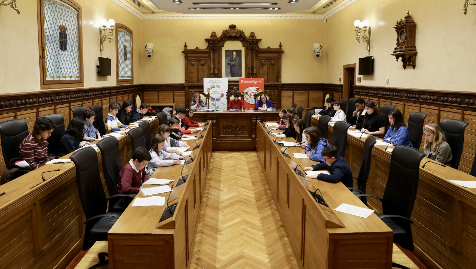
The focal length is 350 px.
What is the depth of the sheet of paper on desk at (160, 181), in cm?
352.1
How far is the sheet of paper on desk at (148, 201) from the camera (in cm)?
297.7
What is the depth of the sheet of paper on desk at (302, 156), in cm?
467.6
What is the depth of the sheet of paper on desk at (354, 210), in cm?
278.1
